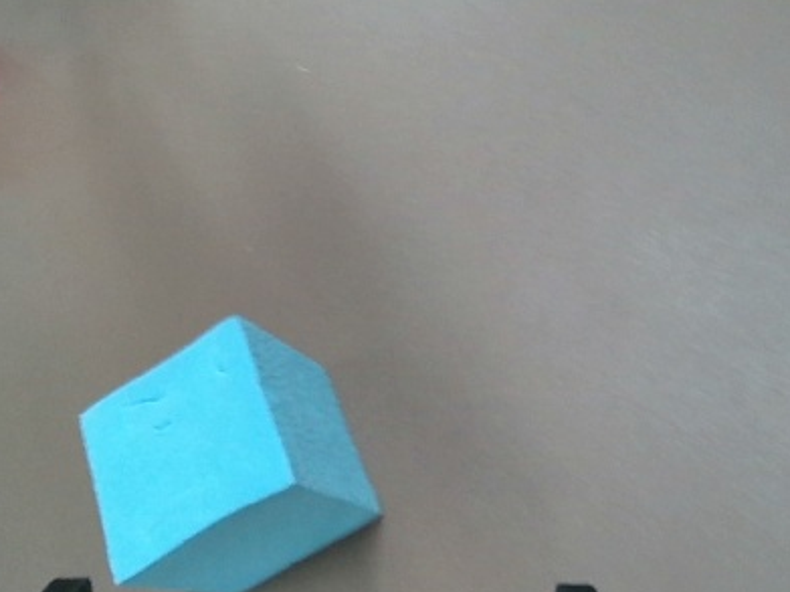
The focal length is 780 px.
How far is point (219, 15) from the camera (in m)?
0.381
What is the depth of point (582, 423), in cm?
24.2
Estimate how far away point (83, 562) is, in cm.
29.8
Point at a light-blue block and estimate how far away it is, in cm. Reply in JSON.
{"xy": [227, 473], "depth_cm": 21.6}
